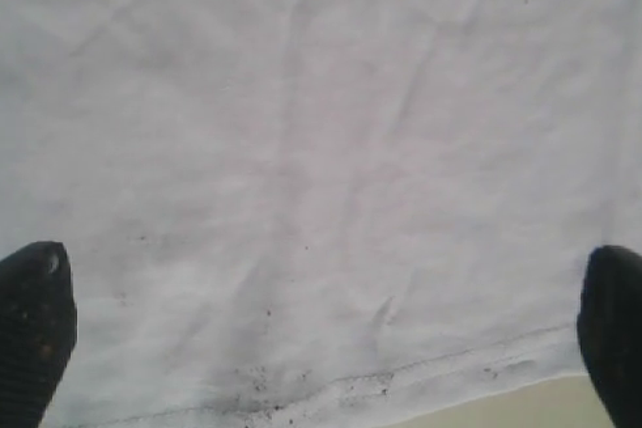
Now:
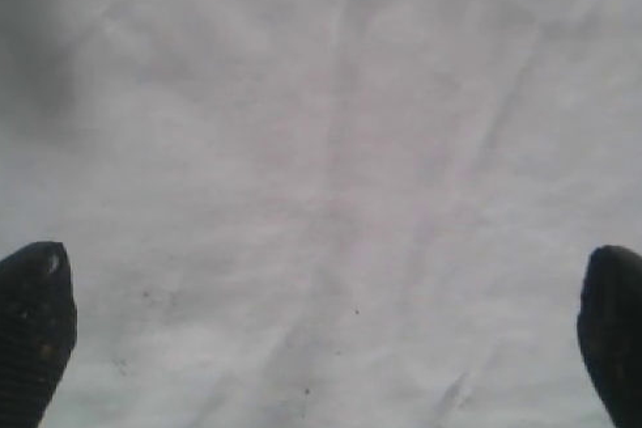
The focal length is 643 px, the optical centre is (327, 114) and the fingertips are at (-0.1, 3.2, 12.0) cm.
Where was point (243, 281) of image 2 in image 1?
[218, 226]
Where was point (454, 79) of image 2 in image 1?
[374, 65]
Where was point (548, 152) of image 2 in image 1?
[446, 120]
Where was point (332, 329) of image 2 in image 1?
[288, 261]
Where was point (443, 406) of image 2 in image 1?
[376, 323]
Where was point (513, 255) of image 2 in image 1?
[423, 201]
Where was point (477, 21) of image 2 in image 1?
[390, 21]
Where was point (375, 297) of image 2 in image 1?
[320, 236]
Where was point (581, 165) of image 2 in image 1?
[471, 130]
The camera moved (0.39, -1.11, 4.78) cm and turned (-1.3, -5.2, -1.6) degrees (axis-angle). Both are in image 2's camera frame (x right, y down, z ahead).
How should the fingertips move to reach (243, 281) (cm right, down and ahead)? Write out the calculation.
Match in image 1: (218, 226)
Lens distortion: small
With the camera's turn undone = (218, 226) rotated by (1.3, 5.2, 1.6) degrees = (275, 208)
Shift in y = 208 − 281 = -73 px
Pixels from centre = 208 − 114 = 94 px
Depth = (focal length × move down − pixels from centre × move ahead) / shift = (643 × (-1.11) − 94 × 4.78) / (-73) = (-713.73 − 449.32) / (-73) = -1163.05 / (-73) = 15.9 cm
Right of the camera = (x − centre x) × depth / focal length = (243 − 327) × 15.9 / 643 = -2.1 cm
Down from the camera = (y − centre y) × depth / focal length = (281 − 114) × 15.9 / 643 = 4.1 cm
From the fingertips = (right, down, depth) − fingertips = (-2.1, 4.1, 15.9) − (-0.1, 3.2, 12.0) = (-2.0, 0.9, 3.9) cm
Would the fingertips close on that exact spot? no
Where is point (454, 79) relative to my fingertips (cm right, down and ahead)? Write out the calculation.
Match in image 1: (374, 65)
Lens distortion: small
With the camera's turn undone = (374, 65) rotated by (1.3, 5.2, 1.6) degrees = (435, 52)
Shift in y = 52 − 79 = -27 px
Pixels from centre = 52 − 114 = -62 px
Depth = (focal length × move down − pixels from centre × move ahead) / shift = (643 × (-1.11) − (-62) × 4.78) / (-27) = (-713.73 − (-296.36)) / (-27) = -417.37 / (-27) = 15.5 cm
Right of the camera = (x − centre x) × depth / focal length = (454 − 327) × 15.5 / 643 = 3.1 cm
Down from the camera = (y − centre y) × depth / focal length = (79 − 114) × 15.5 / 643 = -0.8 cm
From the fingertips = (right, down, depth) − fingertips = (3.1, -0.8, 15.5) − (-0.1, 3.2, 12.0) = (3.2, -4.0, 3.5) cm
Would the fingertips close on that exact spot? no
